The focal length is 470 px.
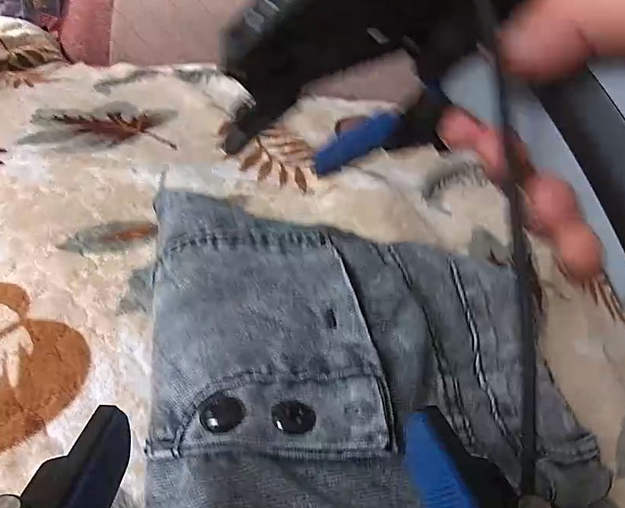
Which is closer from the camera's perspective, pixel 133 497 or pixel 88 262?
pixel 133 497

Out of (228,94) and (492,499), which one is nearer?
(492,499)

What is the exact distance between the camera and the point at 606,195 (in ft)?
0.35

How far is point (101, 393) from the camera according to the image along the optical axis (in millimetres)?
195

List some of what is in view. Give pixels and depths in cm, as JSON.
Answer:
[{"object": "pink bolster", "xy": [152, 8], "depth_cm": 58.6}, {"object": "grey-blue denim pants", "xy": [306, 377], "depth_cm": 17.2}]

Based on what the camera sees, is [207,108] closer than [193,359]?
No

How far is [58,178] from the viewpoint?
322mm

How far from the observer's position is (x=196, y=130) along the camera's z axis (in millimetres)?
446

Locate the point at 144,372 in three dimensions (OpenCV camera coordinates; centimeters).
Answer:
(-8.1, 5.7, 21.3)

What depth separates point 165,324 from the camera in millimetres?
180

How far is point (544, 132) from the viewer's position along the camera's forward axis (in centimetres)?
12.0

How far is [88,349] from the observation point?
0.697 ft

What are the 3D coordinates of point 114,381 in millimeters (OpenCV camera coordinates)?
(-93, 59, 203)

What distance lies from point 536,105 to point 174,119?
403 mm

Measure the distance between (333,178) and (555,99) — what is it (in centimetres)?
27.9

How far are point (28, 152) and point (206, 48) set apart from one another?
36.2 centimetres

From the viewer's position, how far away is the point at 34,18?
1.846 feet

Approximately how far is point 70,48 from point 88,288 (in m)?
0.53
